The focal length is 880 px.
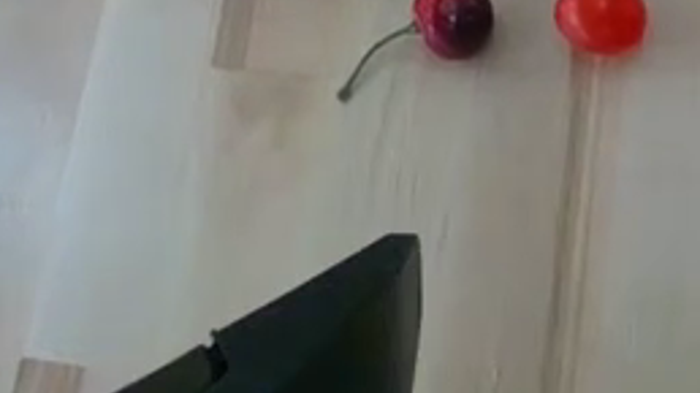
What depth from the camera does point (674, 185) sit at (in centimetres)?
23.1

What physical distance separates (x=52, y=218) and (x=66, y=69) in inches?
1.93

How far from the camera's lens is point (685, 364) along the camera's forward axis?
224mm

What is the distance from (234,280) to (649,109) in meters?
0.133

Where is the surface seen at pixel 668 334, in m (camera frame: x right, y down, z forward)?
(0.085, 0.038, 0.226)

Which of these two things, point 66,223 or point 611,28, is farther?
point 66,223

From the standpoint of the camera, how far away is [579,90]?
0.803 ft

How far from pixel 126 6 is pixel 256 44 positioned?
0.051 metres

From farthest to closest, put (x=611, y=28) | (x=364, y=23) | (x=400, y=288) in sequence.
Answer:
(x=364, y=23) → (x=611, y=28) → (x=400, y=288)

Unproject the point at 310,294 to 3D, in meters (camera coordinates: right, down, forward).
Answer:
(-0.003, 0.010, 0.092)

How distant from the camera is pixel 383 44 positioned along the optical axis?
0.884 ft

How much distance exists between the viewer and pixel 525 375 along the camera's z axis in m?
0.241

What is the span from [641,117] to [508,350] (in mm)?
75

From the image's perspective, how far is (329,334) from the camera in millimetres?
81

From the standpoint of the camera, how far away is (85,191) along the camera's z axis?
0.305 m

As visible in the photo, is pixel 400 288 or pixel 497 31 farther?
pixel 497 31

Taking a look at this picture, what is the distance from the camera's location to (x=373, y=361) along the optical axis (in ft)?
0.296

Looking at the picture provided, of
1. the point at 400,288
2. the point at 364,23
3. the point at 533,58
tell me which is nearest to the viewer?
the point at 400,288

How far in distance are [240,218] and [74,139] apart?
66 mm

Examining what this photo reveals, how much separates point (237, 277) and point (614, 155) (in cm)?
11.8

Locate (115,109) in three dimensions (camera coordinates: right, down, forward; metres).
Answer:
(-0.072, -0.029, 0.305)

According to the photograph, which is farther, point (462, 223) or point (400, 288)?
point (462, 223)

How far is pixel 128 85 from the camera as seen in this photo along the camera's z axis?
304 mm
